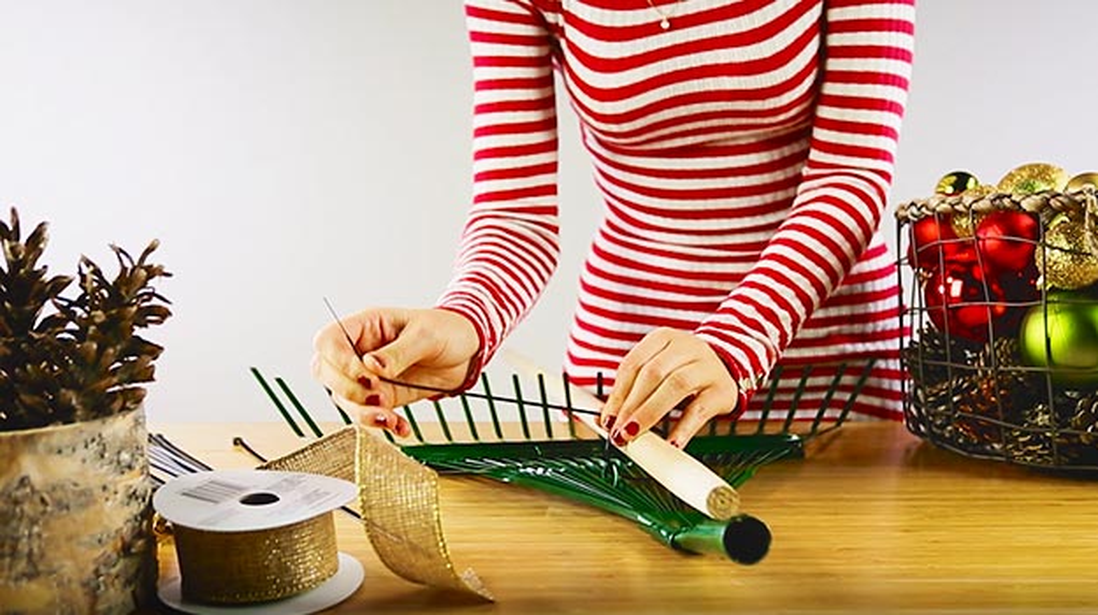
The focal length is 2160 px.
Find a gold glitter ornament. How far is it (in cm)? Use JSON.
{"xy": [1033, 178], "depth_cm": 188.3}
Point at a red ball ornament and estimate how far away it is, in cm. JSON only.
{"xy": [967, 301], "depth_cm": 189.9}
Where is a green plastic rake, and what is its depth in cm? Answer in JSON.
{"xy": [592, 463], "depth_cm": 185.0}
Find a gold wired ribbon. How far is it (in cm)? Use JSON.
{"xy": [406, 517], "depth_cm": 156.5}
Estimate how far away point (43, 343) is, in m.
1.499
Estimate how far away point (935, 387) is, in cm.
193.7
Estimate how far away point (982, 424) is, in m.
1.883
